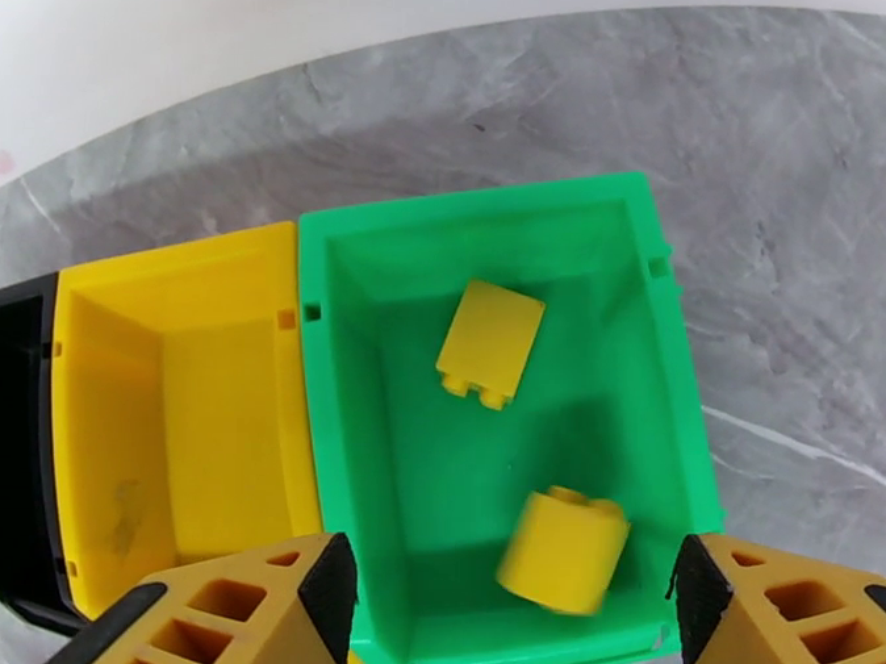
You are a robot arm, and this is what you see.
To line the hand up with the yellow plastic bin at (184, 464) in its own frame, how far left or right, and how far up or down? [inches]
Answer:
You'd move 6.3 in left and 3.7 in down.
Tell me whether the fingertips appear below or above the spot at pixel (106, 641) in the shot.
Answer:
The fingertips appear above the spot at pixel (106, 641) in the shot.
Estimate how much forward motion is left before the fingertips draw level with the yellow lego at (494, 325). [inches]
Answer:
Close to 4.9 in.
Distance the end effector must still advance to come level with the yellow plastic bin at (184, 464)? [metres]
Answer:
Approximately 0.101 m.
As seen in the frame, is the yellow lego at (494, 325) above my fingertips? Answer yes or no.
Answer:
Yes.
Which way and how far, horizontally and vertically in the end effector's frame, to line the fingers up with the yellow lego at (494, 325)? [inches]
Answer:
Shift 0.4 in left and 1.0 in down.
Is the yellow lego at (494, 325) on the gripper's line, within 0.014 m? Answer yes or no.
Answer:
no
